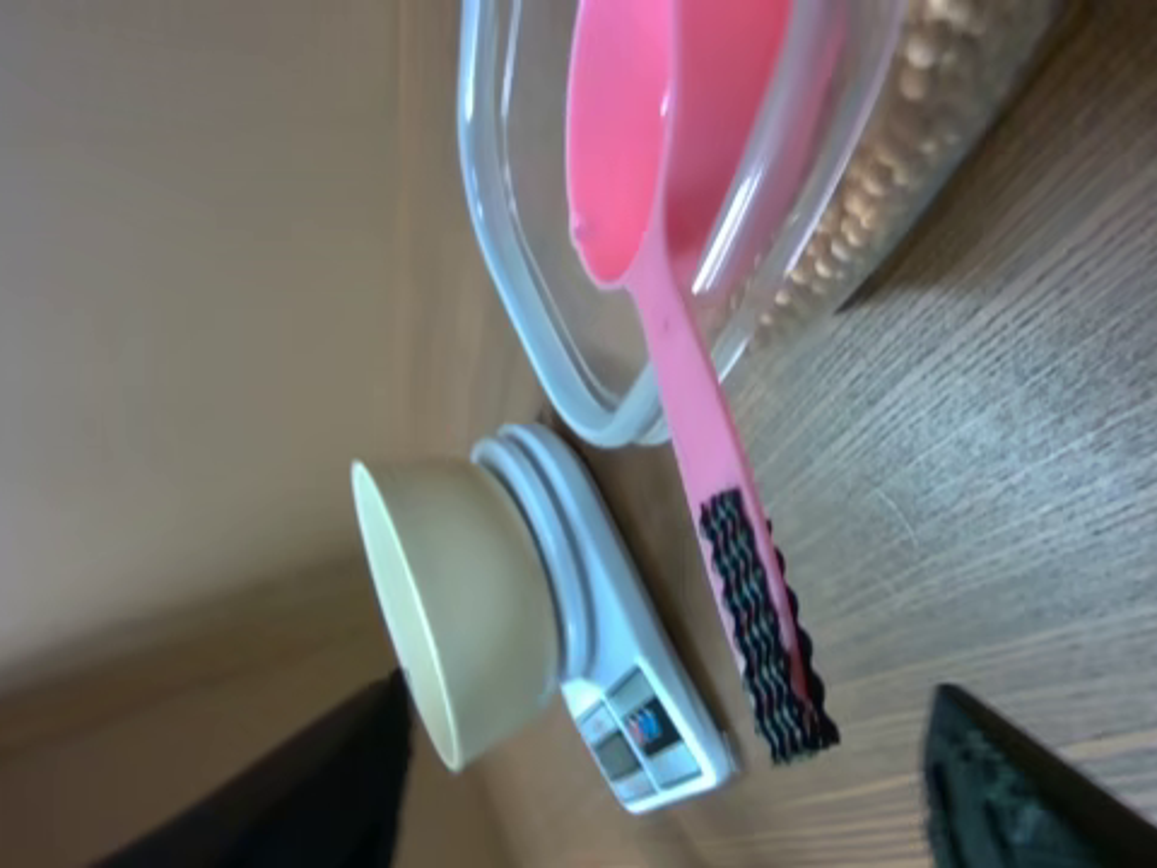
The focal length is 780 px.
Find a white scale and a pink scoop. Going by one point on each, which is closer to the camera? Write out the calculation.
White scale: at (654, 736), depth ≈ 37.5 cm
Pink scoop: at (647, 71), depth ≈ 18.2 cm
Compare the depths: 18.2 < 37.5
Answer: pink scoop
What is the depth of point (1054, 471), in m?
0.17
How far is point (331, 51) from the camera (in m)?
0.49
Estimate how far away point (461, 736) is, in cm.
35.2
